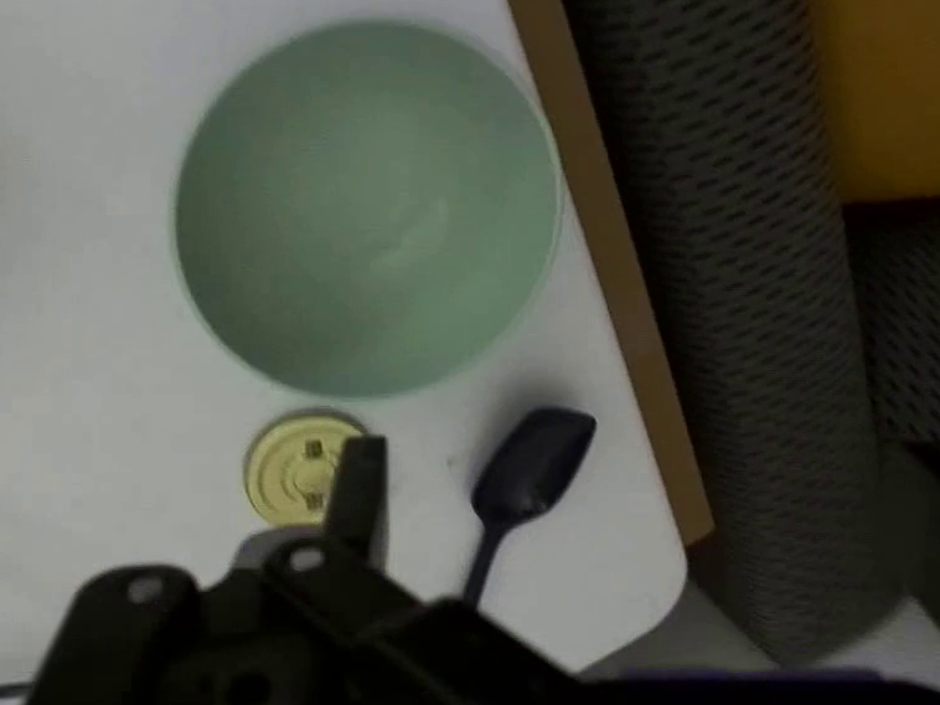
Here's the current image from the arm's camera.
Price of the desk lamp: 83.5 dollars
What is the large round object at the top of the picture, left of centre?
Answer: A green bowl
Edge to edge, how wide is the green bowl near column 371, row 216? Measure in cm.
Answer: 14.6cm wide.
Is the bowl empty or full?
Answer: The bowl is empty.
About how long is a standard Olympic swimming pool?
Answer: 50 metres
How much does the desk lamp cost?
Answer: 83.5 dollars
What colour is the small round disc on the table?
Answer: The small round disc is yellow.
